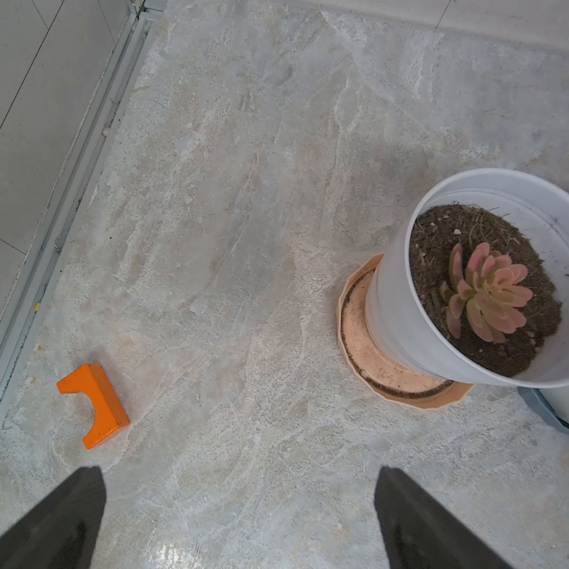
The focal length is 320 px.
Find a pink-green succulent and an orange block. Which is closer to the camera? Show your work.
Pink-green succulent: at (488, 293), depth ≈ 20.7 cm
Orange block: at (87, 380), depth ≈ 26.5 cm
Comparison: 20.7 < 26.5
Closer to the camera: pink-green succulent
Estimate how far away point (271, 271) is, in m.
0.320
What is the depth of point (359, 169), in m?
0.346
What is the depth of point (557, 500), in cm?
26.9
